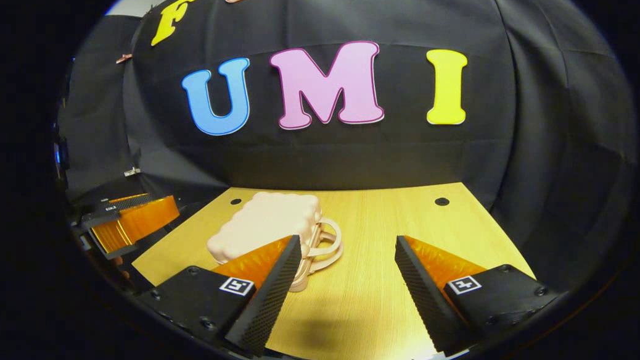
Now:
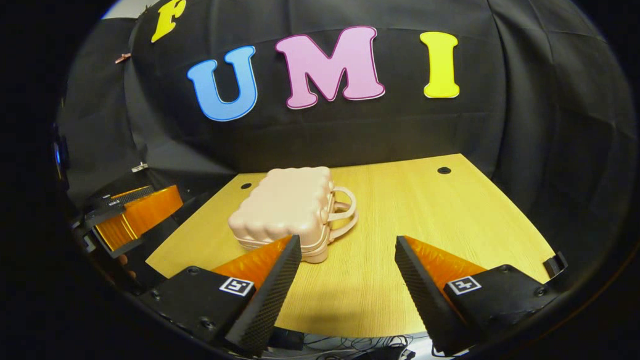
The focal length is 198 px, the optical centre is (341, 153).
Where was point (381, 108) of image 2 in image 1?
[379, 133]
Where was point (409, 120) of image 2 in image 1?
[409, 146]
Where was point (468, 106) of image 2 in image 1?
[474, 133]
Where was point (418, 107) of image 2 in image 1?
[420, 133]
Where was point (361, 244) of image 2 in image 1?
[341, 280]
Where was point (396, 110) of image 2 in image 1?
[395, 136]
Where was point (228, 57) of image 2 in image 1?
[222, 69]
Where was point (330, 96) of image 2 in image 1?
[325, 117]
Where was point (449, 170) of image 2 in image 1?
[447, 201]
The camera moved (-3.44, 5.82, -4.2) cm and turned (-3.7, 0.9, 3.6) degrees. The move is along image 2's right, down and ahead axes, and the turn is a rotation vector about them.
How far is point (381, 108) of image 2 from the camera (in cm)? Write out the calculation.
In image 1: (379, 133)
Lens distortion: too large to triangulate
Depth by eye ≈ 70.7 cm
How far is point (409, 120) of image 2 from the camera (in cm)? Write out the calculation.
In image 1: (409, 146)
Lens distortion: too large to triangulate
Depth by eye ≈ 73.0 cm
